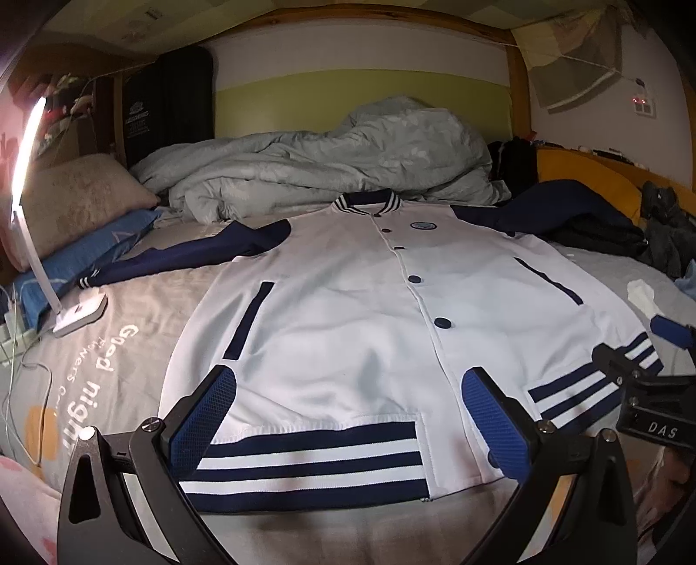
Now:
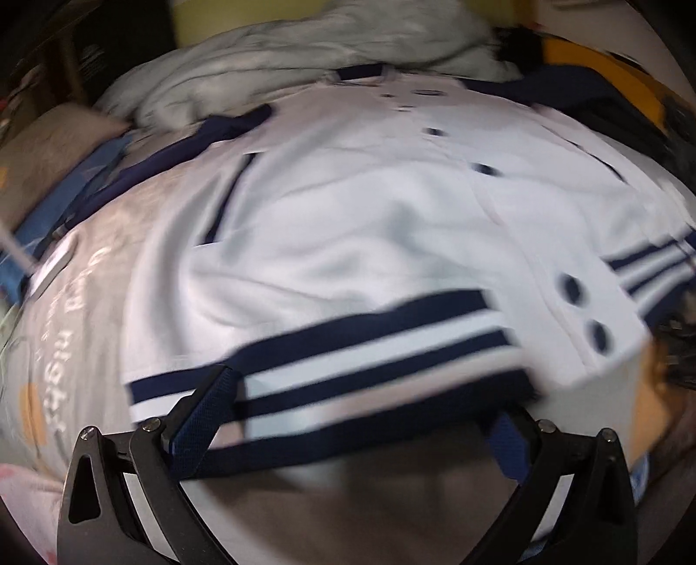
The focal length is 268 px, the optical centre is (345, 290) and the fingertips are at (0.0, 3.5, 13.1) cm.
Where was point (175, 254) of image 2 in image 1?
[202, 358]
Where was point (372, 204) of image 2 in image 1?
[351, 351]
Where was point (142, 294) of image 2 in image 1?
[177, 383]
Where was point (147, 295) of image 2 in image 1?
[181, 385]
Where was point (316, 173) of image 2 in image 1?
[315, 315]
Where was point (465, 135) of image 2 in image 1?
[439, 283]
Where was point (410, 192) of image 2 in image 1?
[380, 345]
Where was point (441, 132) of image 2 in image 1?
[420, 279]
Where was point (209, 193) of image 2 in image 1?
[231, 312]
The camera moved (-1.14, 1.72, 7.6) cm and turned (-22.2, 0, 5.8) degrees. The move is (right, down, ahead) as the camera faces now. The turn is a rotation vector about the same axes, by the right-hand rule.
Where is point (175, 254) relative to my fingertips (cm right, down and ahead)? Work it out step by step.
In image 1: (202, 358)
Lens distortion: too large to triangulate
Depth ≈ 17.1 cm
Right of the camera ≈ -12.9 cm
Down from the camera ≈ -2.7 cm
From the fingertips = (right, down, depth) − fingertips = (-12.9, -2.7, 17.1) − (0.0, 3.5, 13.1) = (-12.9, -6.2, 4.0) cm
Is that point where the fingertips would close? no
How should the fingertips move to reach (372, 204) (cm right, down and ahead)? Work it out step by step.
In image 1: (351, 351)
Lens distortion: too large to triangulate
Depth ≈ 16.6 cm
Right of the camera ≈ 1.7 cm
Down from the camera ≈ -5.5 cm
From the fingertips = (right, down, depth) − fingertips = (1.7, -5.5, 16.6) − (0.0, 3.5, 13.1) = (1.7, -9.0, 3.5) cm
Is that point where the fingertips would close? no
